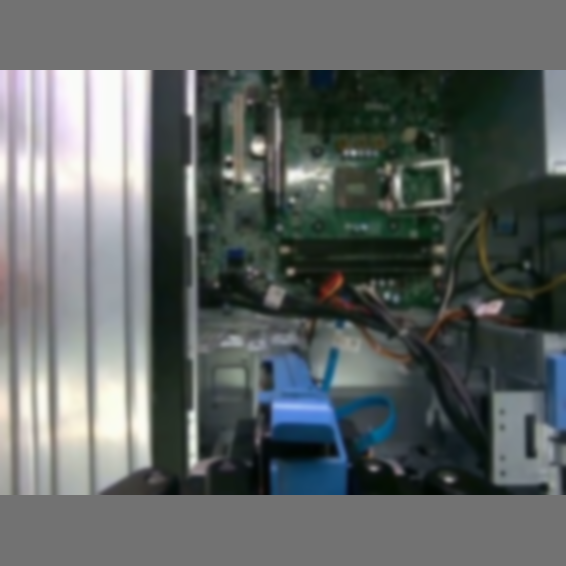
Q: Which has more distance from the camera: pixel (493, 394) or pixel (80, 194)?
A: pixel (80, 194)
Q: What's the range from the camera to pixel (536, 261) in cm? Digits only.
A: 43.5
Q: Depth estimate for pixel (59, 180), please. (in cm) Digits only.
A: 41.6
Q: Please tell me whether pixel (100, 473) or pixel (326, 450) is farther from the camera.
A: pixel (100, 473)
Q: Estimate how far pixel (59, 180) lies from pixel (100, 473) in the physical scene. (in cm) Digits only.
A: 30.6
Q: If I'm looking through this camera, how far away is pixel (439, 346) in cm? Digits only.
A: 39.4
